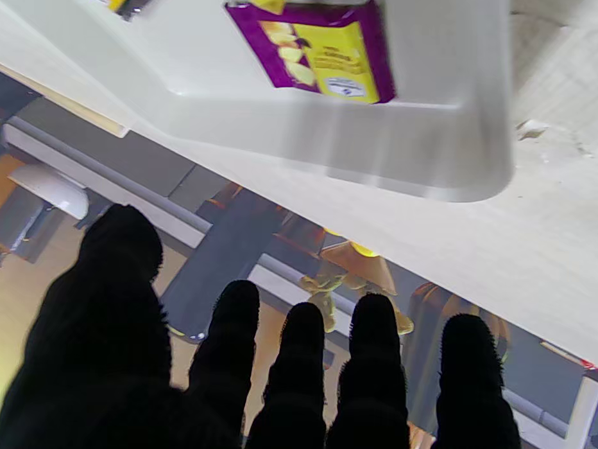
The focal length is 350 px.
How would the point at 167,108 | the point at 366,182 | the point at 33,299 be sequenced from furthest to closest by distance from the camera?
the point at 33,299
the point at 167,108
the point at 366,182

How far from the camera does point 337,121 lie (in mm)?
219

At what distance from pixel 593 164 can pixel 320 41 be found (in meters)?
0.138

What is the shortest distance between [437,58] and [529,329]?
0.447 metres

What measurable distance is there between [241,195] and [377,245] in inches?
8.06

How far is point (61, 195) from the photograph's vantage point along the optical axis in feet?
1.636

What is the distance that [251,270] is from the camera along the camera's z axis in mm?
473

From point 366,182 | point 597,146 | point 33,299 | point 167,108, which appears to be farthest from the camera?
point 33,299

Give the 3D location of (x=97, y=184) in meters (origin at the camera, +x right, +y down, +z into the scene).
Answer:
(-0.301, -0.059, 0.505)

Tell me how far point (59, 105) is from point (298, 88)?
1.739 feet

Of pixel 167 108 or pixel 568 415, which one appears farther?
pixel 568 415

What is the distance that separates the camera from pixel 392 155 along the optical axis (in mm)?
196

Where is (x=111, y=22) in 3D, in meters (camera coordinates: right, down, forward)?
(-0.140, -0.151, 0.256)

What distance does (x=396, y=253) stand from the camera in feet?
1.486

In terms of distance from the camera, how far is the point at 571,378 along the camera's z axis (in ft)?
1.550

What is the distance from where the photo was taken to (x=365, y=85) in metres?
0.174

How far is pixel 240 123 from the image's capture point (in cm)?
26.8

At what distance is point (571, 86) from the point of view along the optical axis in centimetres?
14.0

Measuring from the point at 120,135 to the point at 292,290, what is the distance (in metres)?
0.359

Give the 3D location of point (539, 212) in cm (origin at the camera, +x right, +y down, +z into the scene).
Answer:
(14.9, -0.7, 22.6)

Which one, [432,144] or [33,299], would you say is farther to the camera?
[33,299]

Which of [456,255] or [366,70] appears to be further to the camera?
[456,255]

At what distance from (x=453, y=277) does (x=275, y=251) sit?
0.745ft
